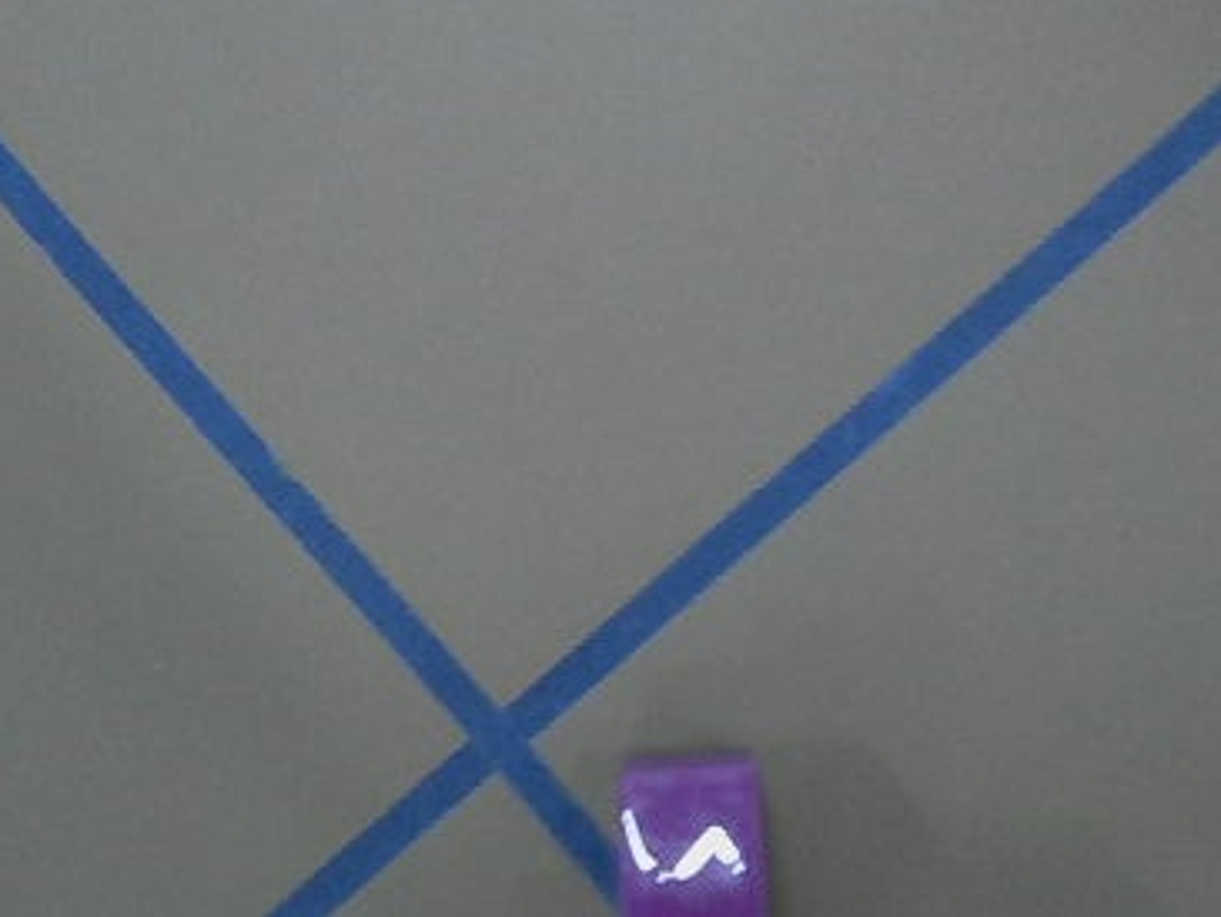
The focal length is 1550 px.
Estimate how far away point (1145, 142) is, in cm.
38.0
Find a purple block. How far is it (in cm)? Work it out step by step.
Pixel: (690, 808)
Opposite edges: (619, 868), (765, 856)
Size in pixels = sqrt((765 - 619)^2 + (868 - 856)^2) = 146 px
True size ≈ 3.5 cm
Depth = focal length * true size / size in pixels = 1550 * 3.5 / 146 = 37.2 cm
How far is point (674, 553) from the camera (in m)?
0.390
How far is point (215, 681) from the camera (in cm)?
39.8
